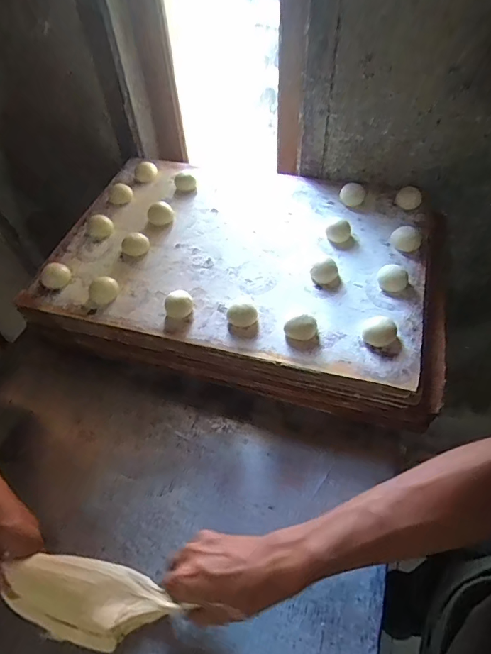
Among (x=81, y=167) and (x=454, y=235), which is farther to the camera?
(x=81, y=167)

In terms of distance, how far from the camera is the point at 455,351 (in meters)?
1.120

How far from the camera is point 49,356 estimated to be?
696 mm

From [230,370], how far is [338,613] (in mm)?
314

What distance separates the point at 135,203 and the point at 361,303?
0.503 m

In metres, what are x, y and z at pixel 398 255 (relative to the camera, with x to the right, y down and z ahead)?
(0.243, -0.113, 0.666)

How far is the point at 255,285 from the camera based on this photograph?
2.124 feet

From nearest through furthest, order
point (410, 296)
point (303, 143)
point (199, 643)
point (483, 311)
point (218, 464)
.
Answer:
point (199, 643) → point (218, 464) → point (410, 296) → point (303, 143) → point (483, 311)

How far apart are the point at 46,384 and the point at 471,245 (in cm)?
80.9

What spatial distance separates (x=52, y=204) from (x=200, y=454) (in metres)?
0.912

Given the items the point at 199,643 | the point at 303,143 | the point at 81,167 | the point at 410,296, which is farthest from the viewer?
the point at 81,167

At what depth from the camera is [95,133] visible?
3.137 ft

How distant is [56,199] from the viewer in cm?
114.3

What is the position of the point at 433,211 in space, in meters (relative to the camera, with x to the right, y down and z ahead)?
(0.380, -0.233, 0.847)

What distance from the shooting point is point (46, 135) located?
1014 mm

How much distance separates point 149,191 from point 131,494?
1.917 ft

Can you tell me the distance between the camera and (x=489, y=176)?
0.746m

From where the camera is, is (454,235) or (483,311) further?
(483,311)

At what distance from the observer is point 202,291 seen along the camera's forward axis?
0.649 meters

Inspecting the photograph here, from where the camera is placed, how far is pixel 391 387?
53.2 centimetres

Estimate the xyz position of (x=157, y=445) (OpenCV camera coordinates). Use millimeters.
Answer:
(-121, 164, 579)

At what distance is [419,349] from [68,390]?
0.517 meters
